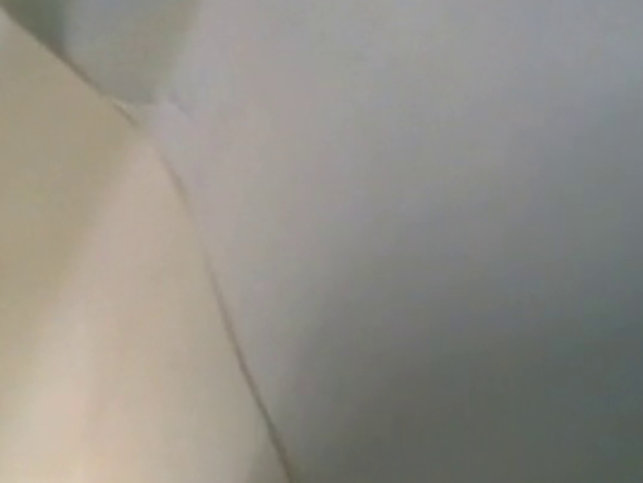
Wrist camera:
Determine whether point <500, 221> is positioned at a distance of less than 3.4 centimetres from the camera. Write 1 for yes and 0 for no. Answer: 0
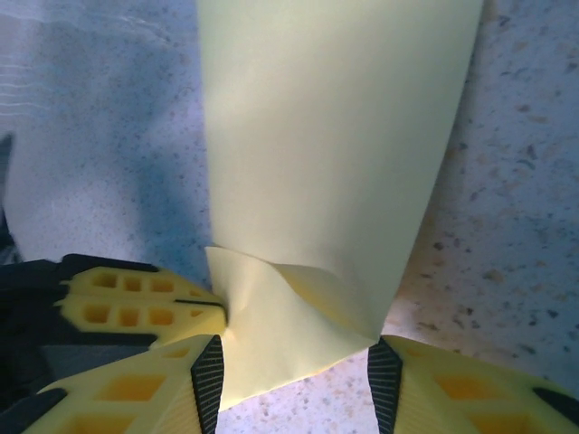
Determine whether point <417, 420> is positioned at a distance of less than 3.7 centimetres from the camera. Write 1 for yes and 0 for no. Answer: 0
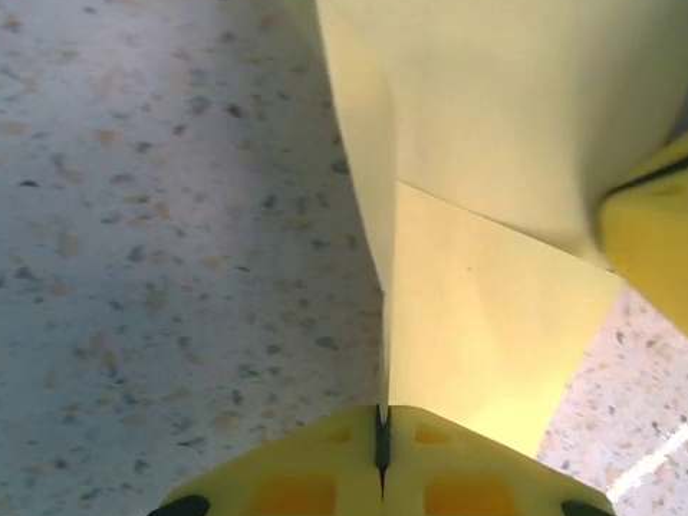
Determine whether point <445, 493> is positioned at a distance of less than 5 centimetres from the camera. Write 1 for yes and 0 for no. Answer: 0
